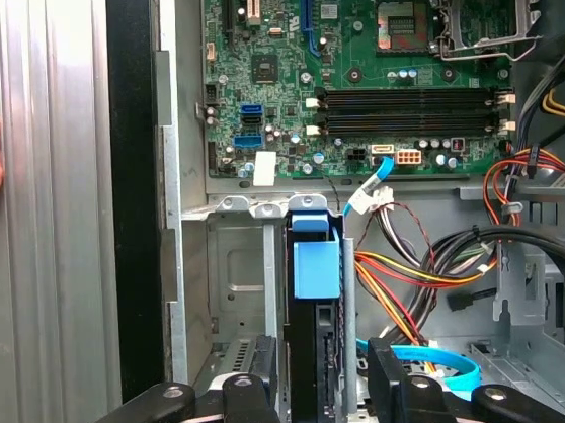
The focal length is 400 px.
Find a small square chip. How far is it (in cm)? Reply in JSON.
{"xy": [263, 63], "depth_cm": 31.4}
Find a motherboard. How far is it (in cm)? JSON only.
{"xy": [349, 58], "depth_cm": 31.6}
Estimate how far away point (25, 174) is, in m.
0.34
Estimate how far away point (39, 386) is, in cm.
35.0
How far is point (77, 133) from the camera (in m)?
0.34
